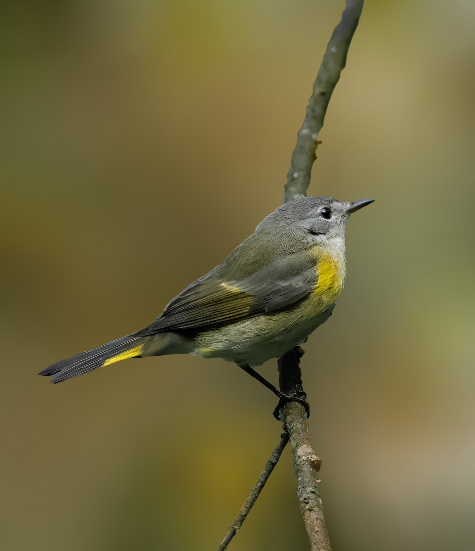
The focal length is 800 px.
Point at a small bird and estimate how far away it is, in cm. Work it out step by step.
Position in the image: (248, 295)
Endpoints: (52, 381), (372, 202)
Span in pixels = √((372 - 52)² + (381 - 202)²) = 367 px
Physical span ≈ 12.4 cm
Depth = focal length · physical span / span in pixels = 800 · 12.4 / 367 = 27.0 cm
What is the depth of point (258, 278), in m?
0.272
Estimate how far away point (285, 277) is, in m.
0.271
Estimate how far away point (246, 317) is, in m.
0.267
